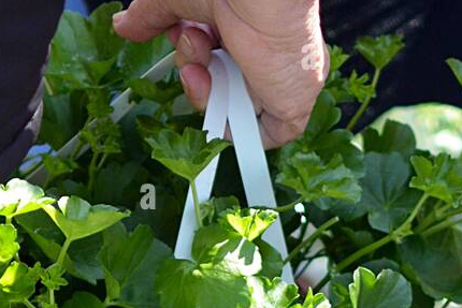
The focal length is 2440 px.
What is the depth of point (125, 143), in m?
1.49
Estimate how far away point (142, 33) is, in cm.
147.7
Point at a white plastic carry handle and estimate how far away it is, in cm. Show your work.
Location: (245, 152)
Endpoints: (224, 50), (290, 283)
Span in pixels = √((290 − 224)² + (283 − 50)²) = 242 px
True span ≈ 14.0 cm
Distance from the camera = focal length × true span / span in pixels = 2440 × 14.0 / 242 = 141.2 cm
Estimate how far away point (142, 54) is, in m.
1.49
